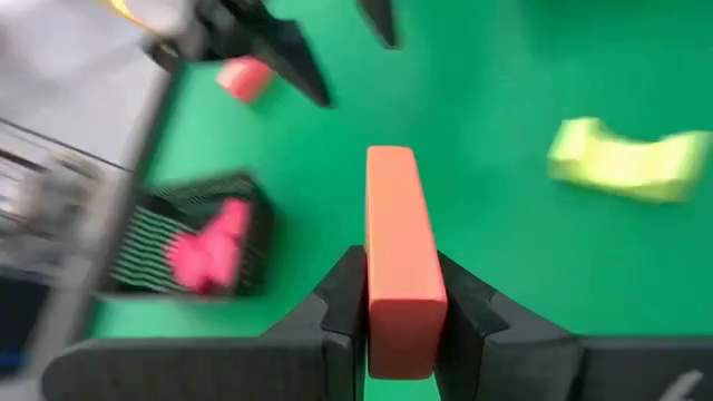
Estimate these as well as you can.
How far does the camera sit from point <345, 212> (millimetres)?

Maybe 310 mm.

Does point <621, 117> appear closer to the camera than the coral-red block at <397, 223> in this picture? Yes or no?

no

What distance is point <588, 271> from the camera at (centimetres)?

That's 21.4 cm.

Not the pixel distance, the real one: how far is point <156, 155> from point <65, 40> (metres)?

4.597 m or so.

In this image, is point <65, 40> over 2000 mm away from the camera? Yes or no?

yes

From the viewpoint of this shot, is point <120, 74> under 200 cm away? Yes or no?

no

